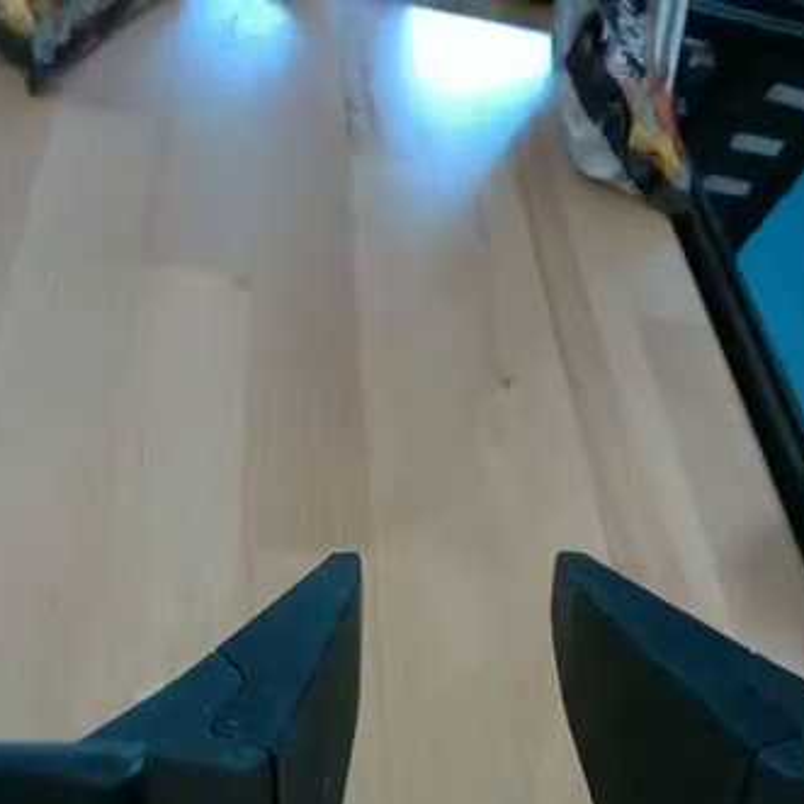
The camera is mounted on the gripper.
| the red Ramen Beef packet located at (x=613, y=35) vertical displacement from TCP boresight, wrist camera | up 11.9 centimeters |
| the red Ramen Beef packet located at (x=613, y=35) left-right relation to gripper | right |
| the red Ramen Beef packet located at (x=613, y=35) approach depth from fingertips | 36.9 centimeters |
